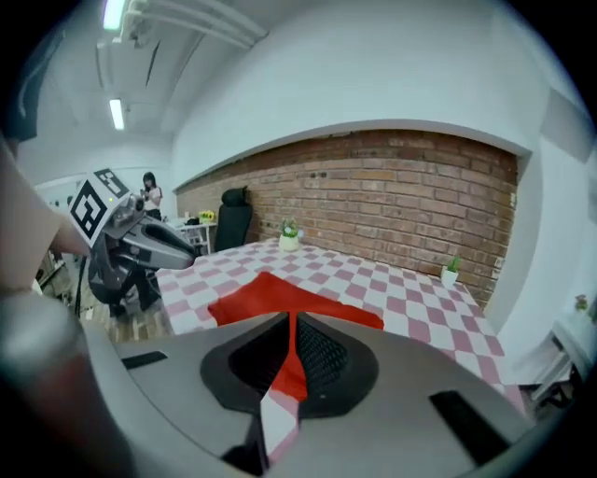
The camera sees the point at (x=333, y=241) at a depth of 0.832 metres.
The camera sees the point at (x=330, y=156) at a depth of 0.728 metres.
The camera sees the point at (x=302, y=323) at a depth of 0.094 metres.
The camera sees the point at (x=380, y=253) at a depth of 0.682 metres.
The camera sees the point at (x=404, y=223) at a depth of 0.584 metres.
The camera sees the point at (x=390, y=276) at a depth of 0.537 metres.
